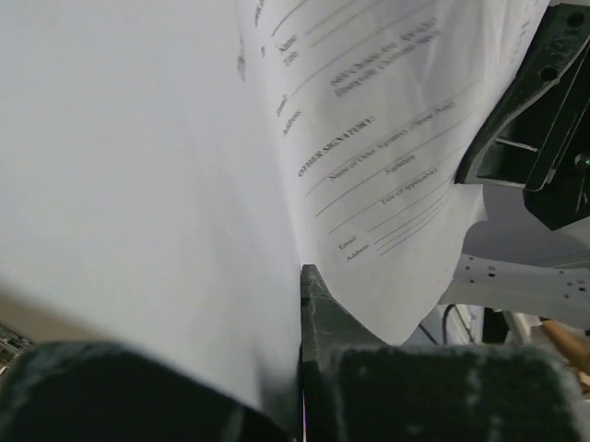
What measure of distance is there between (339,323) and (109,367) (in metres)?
0.06

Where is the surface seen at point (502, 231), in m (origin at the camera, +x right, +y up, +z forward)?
(0.409, -0.021, 0.766)

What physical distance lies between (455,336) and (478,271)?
0.48 m

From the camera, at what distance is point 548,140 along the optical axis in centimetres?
23.1

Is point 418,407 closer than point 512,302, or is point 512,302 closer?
point 418,407

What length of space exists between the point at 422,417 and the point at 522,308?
21.24 inches

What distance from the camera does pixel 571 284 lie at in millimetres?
470

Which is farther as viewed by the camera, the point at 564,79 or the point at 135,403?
the point at 564,79

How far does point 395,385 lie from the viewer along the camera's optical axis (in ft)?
0.10

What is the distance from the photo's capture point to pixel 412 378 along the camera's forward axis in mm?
31

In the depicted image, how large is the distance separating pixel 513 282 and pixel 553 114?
1.011 ft

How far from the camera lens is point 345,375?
33mm

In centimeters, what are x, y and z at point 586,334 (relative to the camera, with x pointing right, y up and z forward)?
(35.5, -13.8, 46.8)

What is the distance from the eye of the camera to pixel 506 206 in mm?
741

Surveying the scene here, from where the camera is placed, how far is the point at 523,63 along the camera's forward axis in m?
0.21

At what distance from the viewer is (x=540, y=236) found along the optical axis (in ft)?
2.44

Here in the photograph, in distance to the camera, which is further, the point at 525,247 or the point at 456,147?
the point at 525,247
